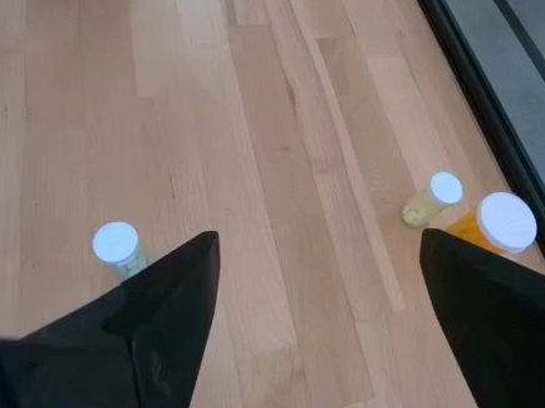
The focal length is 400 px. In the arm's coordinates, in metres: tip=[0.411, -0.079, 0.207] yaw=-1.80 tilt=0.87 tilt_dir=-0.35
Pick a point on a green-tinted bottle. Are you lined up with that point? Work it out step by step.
Green-tinted bottle: at (116, 245)
Spot straight below the gripper: (262, 346)
Gap right in the image ~ -0.100 m
Gap up in the image ~ 0.050 m
Image right, in the arm's axes = (cos(yaw), sin(yaw)) = (cos(-1.80), sin(-1.80)) = (-0.227, -0.974)
Image up, in the arm's axes = (-sin(yaw), cos(yaw)) = (0.974, -0.227)
Move = gap right * image right + gap up * image up = -0.100 * (-0.227, -0.974) + 0.050 * (0.974, -0.227) = (0.071, 0.086) m
Goal = tip + move = (0.411, -0.079) + (0.071, 0.086) = (0.482, 0.007) m
Length of the move = sqrt(0.071**2 + 0.086**2) = 0.112 m
Lined up (within 0.02 m)? 0.112 >= 0.02, so no
